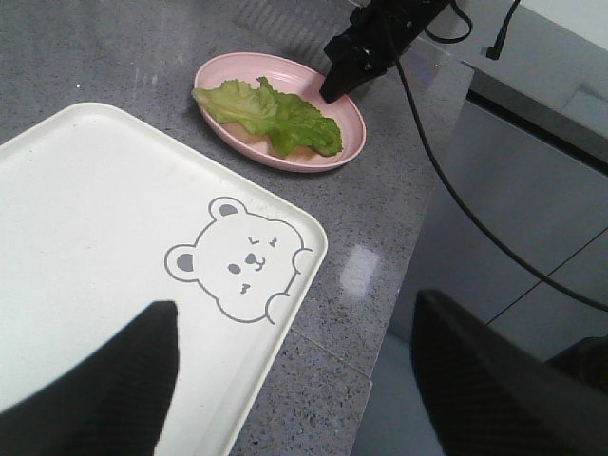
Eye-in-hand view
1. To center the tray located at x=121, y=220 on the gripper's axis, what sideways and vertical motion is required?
13.1 cm to the left and 7.5 cm down.
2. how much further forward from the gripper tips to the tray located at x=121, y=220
About 24.7 cm.
